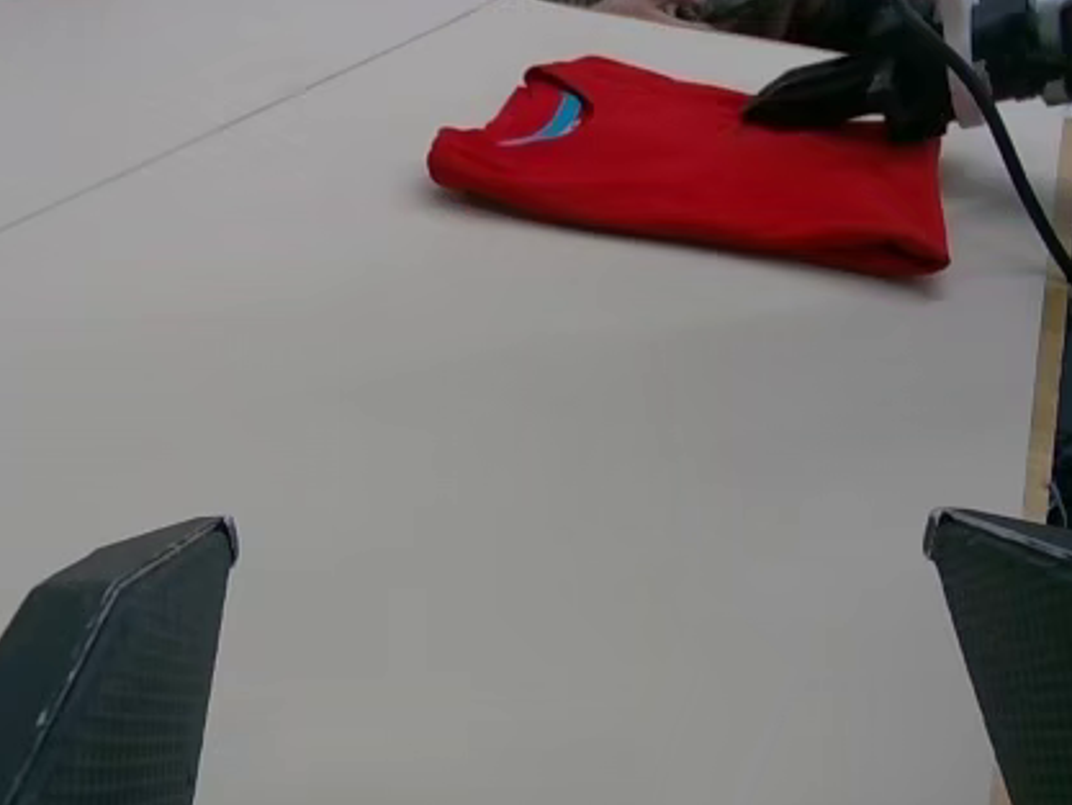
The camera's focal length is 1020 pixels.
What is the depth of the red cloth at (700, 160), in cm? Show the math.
Physical span ≈ 20.9 cm
Endpoints: (489, 125), (938, 200)
Span in pixels = √((938 - 489)² + (200 - 125)²) = 455 px
Depth = focal length × physical span / span in pixels = 1020 × 20.9 / 455 = 46.9 cm
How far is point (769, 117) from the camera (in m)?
0.51
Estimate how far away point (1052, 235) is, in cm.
41.7
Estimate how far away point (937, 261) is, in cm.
39.7
